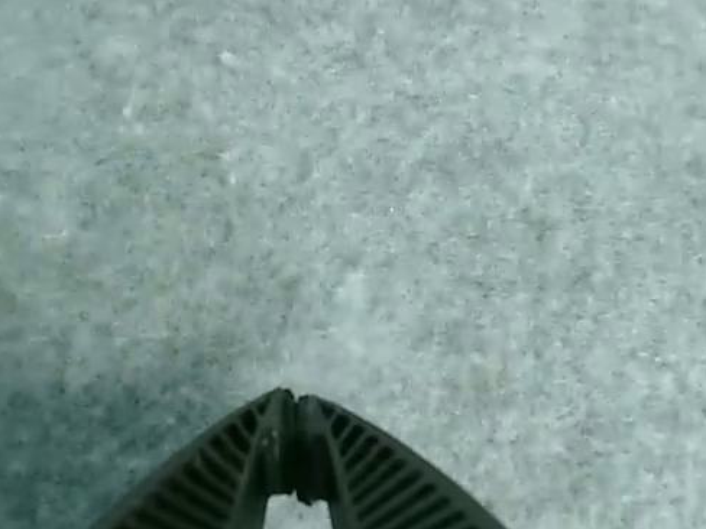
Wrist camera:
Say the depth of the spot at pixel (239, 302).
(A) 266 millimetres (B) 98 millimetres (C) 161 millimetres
(C)
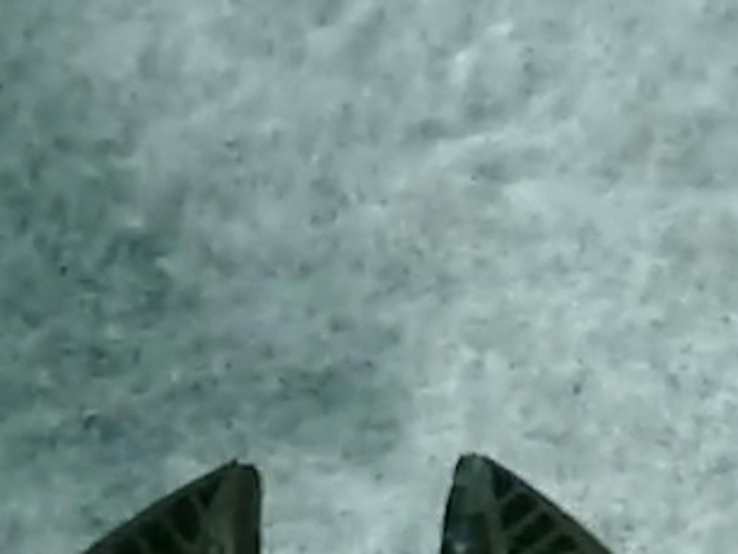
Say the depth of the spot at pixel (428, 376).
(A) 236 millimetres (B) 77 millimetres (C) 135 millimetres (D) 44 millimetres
(C)
